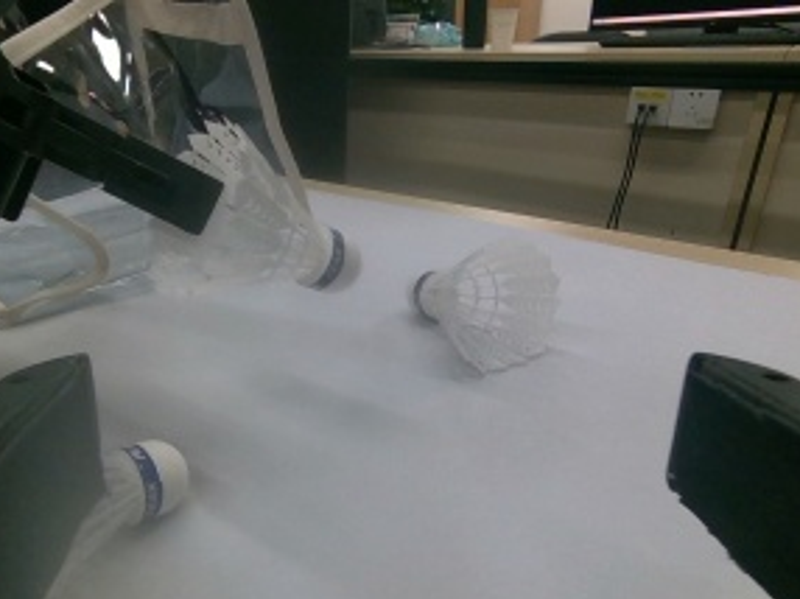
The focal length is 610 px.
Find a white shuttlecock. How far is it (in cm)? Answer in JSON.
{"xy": [502, 286], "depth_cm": 30.1}
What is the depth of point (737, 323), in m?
0.319
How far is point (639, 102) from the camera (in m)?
1.360
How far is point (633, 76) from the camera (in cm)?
135.2
